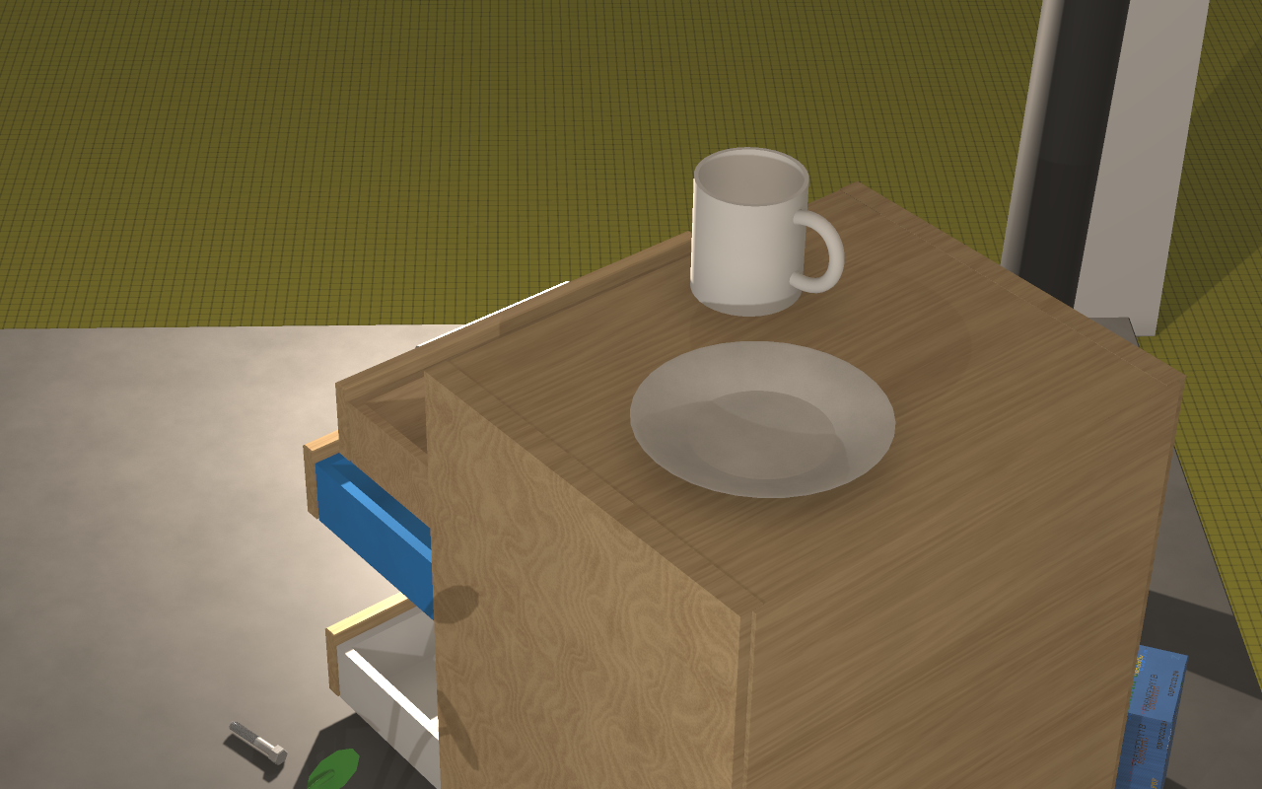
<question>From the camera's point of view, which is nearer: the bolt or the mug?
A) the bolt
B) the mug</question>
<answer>B</answer>
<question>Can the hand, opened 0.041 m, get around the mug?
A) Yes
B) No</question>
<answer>B</answer>
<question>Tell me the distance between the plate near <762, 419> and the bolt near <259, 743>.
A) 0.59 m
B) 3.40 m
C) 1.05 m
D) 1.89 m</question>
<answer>A</answer>
